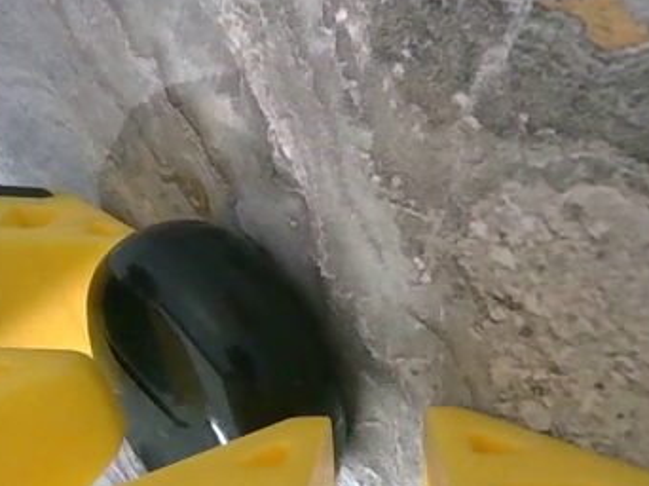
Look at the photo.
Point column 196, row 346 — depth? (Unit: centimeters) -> 10.0 centimeters
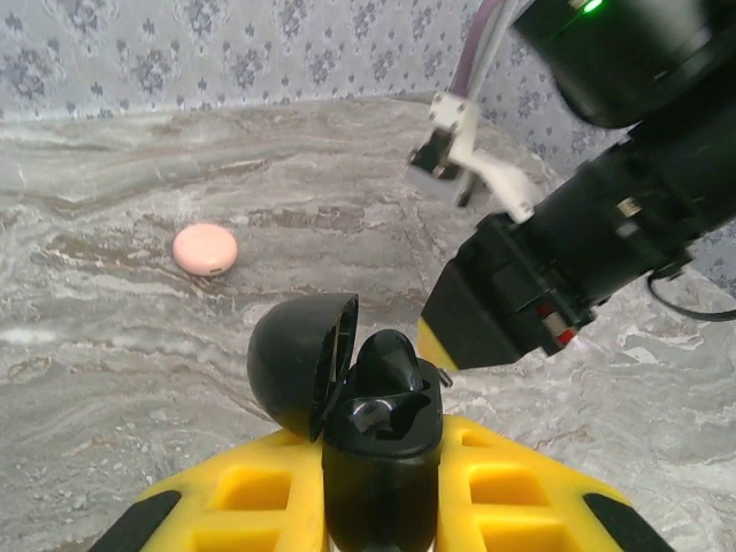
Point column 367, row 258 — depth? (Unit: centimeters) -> 42.7 centimeters
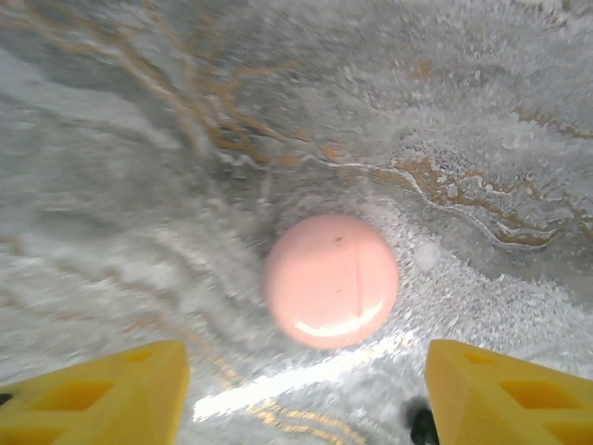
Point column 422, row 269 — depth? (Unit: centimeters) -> 15.5 centimeters
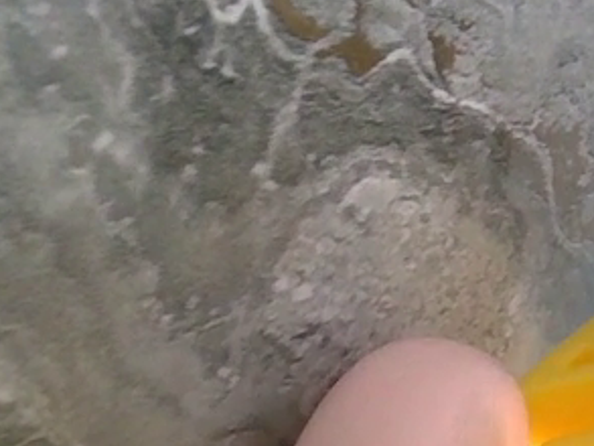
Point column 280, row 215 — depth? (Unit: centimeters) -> 8.9 centimeters
